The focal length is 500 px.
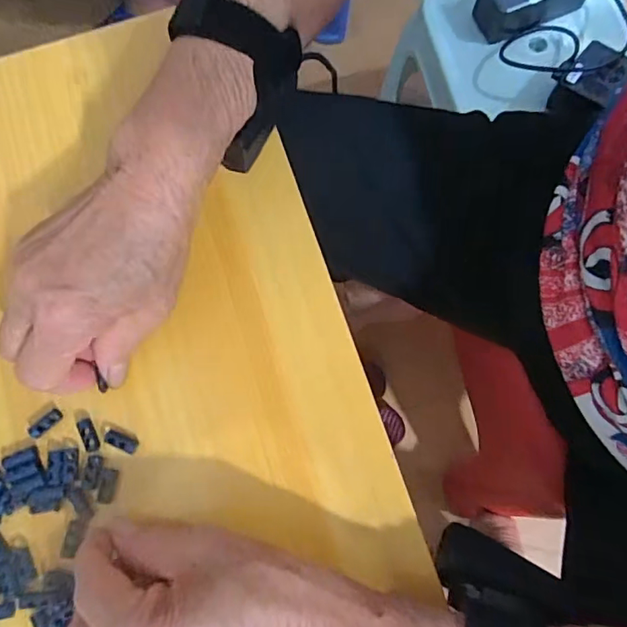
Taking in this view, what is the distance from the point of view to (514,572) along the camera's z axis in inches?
10.51

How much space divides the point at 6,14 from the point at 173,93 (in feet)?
3.214

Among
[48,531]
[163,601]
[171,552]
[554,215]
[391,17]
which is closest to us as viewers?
[163,601]

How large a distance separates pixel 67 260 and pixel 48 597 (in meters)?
0.176

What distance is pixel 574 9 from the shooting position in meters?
0.595

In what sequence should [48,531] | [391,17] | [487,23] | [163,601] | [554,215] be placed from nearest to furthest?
1. [163,601]
2. [48,531]
3. [554,215]
4. [487,23]
5. [391,17]

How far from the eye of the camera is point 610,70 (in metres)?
0.525

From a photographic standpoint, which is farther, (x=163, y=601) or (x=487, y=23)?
(x=487, y=23)

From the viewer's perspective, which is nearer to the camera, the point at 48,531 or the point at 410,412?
the point at 48,531

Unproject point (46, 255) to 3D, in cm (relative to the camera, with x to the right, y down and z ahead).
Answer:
(-12.2, -2.6, 22.9)

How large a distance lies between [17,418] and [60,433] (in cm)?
2.7

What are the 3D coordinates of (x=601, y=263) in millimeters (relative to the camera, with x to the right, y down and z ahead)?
(161, -28, 281)

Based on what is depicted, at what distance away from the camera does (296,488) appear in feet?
0.897

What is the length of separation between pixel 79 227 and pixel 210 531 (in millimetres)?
156

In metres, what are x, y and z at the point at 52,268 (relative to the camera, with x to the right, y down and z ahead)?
(-0.117, -0.020, 0.225)

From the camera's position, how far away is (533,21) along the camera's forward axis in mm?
583

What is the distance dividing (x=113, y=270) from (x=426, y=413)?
65.0cm

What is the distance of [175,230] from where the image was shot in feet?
0.787

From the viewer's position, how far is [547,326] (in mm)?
324

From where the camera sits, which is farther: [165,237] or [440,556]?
[440,556]

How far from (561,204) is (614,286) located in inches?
3.49

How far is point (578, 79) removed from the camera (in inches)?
20.76

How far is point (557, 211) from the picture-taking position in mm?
334
